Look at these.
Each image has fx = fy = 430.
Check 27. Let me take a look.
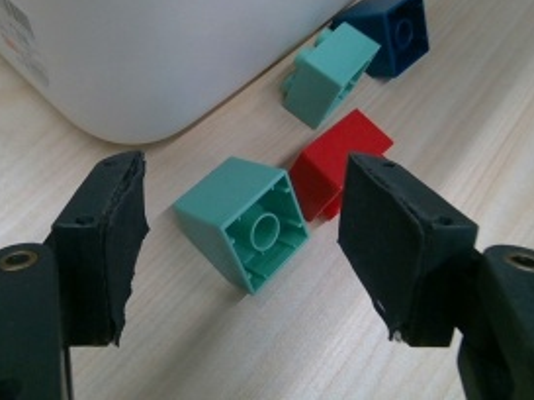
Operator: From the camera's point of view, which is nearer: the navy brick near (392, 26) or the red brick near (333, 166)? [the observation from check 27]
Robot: The red brick
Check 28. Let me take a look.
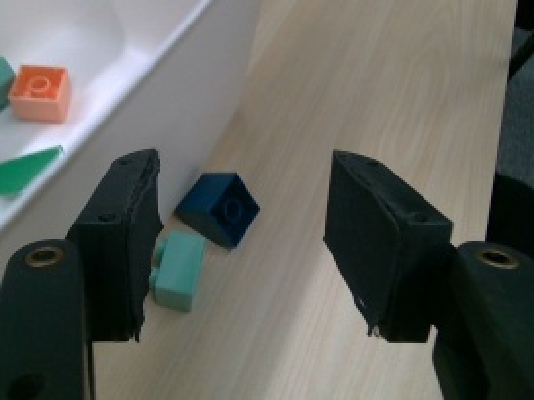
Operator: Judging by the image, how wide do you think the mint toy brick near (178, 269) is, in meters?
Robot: 0.021 meters
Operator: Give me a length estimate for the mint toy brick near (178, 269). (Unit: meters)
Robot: 0.040 meters
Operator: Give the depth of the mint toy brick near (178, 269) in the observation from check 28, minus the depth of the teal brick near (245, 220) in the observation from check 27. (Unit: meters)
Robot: 0.071 meters
